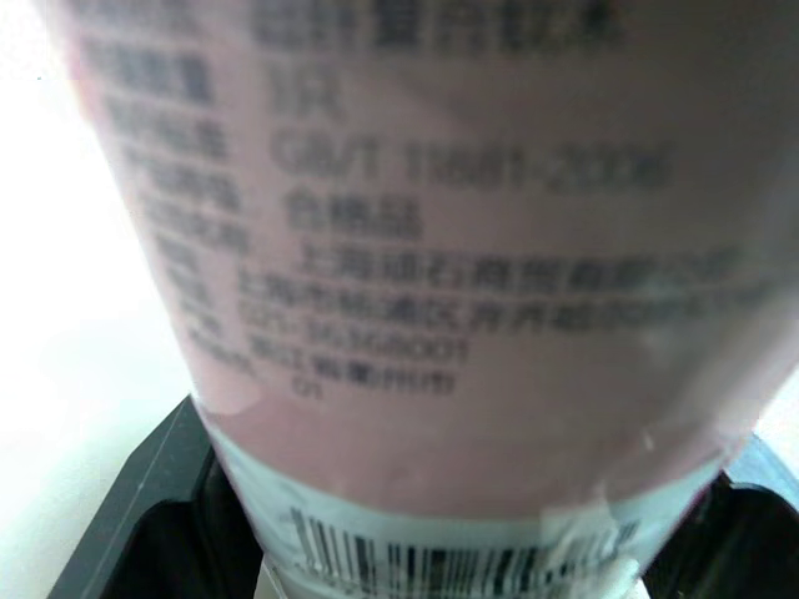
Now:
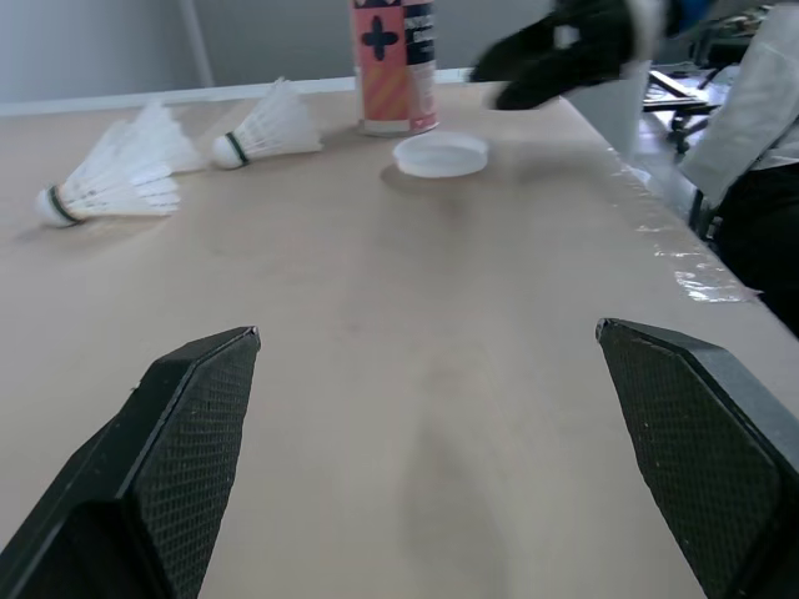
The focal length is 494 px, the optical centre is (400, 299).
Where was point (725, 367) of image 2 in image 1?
on the gripper
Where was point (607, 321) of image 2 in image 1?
on the gripper
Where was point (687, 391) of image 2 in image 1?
on the gripper
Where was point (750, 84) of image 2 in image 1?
out of view
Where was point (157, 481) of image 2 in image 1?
on the gripper
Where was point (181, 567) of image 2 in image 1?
on the gripper
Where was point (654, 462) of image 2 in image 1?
on the gripper
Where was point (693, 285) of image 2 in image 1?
out of view
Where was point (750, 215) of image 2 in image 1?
out of view
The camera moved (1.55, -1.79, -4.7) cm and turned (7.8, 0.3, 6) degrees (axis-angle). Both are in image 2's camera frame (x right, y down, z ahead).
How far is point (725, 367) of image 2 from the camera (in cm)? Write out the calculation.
In image 1: it moves with the camera, so can't triangulate
Depth by eye ≈ 7.0 cm
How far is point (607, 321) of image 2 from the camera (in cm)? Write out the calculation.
In image 1: it moves with the camera, so can't triangulate
Depth by eye ≈ 10.0 cm
